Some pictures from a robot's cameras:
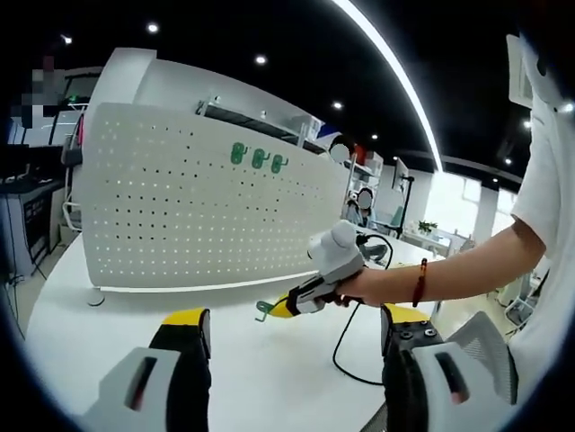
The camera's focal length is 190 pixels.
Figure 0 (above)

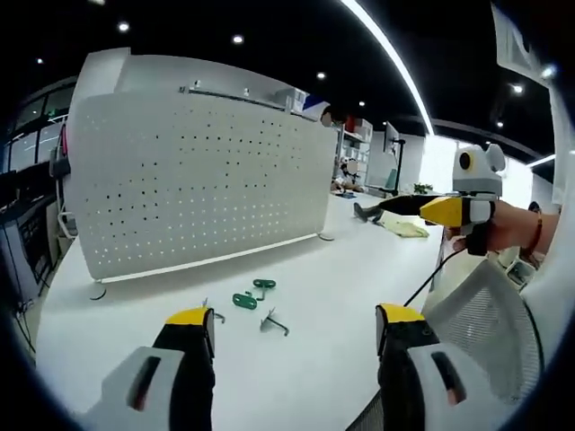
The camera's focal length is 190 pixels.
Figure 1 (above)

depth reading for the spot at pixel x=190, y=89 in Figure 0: 195 centimeters
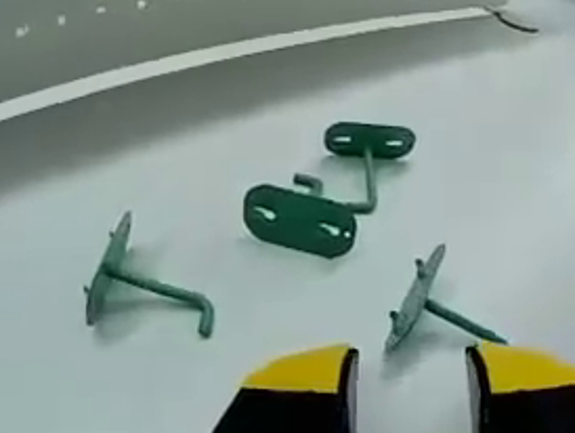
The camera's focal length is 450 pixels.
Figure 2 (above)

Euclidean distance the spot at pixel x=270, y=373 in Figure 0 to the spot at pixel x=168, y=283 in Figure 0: 28 centimeters
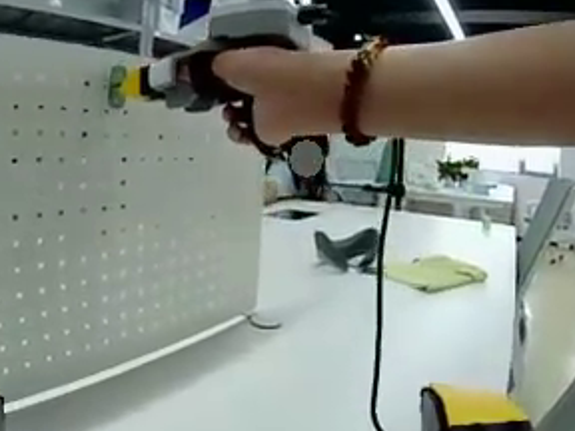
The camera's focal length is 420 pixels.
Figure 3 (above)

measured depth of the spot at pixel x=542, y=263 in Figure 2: 17 centimeters
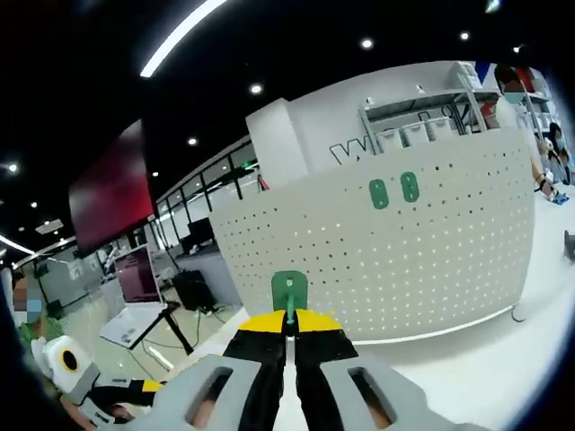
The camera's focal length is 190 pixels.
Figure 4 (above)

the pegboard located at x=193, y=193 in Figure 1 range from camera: 35 centimeters
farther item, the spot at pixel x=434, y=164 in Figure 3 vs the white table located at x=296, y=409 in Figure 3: the spot at pixel x=434, y=164 in Figure 3
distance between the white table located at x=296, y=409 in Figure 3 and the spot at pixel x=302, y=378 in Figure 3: 7 centimeters
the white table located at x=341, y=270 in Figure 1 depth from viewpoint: 46 centimeters
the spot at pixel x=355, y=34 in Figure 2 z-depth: 35 centimeters
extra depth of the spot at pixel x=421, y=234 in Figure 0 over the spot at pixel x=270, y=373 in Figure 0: 291 centimeters
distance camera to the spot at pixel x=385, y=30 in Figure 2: 36 centimeters
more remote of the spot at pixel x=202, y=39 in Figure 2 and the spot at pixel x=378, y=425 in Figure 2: the spot at pixel x=202, y=39 in Figure 2
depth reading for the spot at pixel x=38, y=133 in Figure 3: 34 centimeters
